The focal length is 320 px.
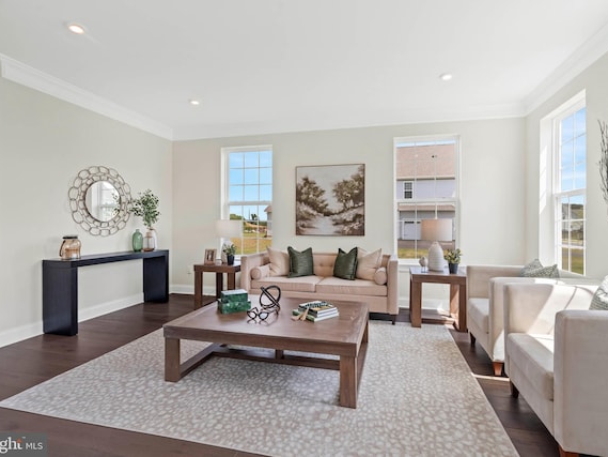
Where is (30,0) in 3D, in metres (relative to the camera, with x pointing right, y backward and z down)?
(-1.93, -2.31, -1.61)

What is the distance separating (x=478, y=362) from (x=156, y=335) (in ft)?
10.2

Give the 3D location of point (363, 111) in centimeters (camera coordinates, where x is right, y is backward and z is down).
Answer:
(86, -446, -165)

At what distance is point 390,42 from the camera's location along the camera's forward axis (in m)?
2.72

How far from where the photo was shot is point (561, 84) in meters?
3.17

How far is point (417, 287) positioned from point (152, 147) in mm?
4372

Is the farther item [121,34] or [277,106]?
[277,106]

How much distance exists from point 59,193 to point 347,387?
3737 mm

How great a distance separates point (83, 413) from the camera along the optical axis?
2.00 m

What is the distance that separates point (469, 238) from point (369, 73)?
101 inches

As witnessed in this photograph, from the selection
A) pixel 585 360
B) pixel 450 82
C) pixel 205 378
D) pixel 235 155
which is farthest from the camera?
pixel 235 155

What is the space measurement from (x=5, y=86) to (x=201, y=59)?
6.24 ft

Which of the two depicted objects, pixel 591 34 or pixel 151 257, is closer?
pixel 591 34

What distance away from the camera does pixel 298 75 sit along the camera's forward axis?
3381 millimetres

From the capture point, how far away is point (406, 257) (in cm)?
455

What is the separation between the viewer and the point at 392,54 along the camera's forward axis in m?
2.91

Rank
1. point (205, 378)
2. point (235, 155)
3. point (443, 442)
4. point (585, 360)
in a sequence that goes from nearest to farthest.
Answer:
1. point (585, 360)
2. point (443, 442)
3. point (205, 378)
4. point (235, 155)

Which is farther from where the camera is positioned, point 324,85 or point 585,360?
point 324,85

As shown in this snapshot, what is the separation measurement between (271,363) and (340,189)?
2.80m

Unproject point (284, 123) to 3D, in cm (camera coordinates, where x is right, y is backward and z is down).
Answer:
(-29, -486, -160)

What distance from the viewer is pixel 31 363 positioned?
2.73 meters

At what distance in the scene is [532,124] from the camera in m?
3.84

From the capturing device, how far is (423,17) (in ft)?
7.83
